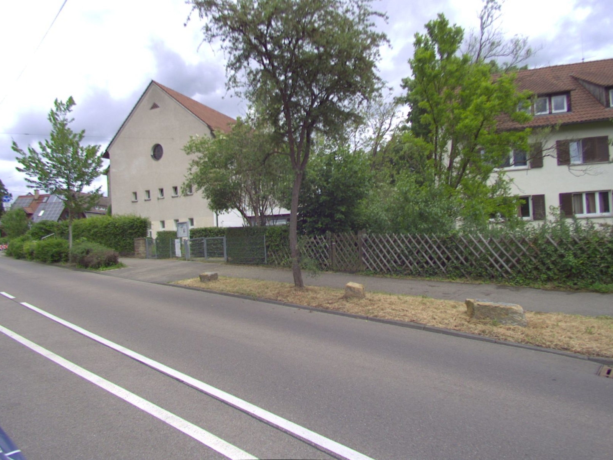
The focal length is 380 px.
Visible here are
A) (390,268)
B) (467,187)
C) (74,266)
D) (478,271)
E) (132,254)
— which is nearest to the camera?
(478,271)

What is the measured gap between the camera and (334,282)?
10379 mm

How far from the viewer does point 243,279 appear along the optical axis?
38.4ft

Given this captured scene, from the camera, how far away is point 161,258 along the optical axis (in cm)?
1989

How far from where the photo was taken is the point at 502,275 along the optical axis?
362 inches

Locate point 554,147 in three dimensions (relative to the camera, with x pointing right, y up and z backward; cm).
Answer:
(981, 320, -1578)

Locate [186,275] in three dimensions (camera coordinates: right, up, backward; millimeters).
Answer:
(-4280, -1550, -13321)

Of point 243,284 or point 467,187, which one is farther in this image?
point 467,187

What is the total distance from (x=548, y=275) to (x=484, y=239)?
171 centimetres

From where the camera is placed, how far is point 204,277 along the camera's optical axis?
12.7m

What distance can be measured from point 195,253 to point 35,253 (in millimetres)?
9708

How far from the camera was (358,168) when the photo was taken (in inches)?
479

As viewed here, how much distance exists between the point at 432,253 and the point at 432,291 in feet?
5.96

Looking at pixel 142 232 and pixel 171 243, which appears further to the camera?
pixel 142 232

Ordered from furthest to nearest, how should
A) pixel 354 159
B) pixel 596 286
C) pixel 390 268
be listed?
pixel 354 159 → pixel 390 268 → pixel 596 286

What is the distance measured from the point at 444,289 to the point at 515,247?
83.2 inches

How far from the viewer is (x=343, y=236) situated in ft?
40.0

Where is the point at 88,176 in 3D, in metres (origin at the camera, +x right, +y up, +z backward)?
(-11.84, 2.80, -20.11)

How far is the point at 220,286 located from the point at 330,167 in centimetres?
524

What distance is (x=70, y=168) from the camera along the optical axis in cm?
1797

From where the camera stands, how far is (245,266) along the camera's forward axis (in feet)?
49.7

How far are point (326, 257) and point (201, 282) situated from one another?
4.02 meters
